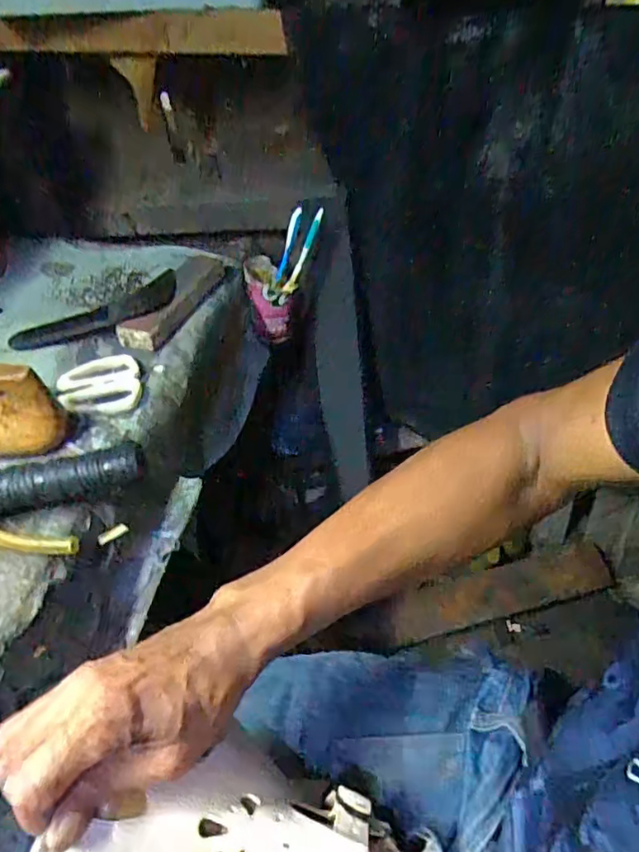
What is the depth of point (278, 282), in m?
0.758
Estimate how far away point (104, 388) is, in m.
0.571
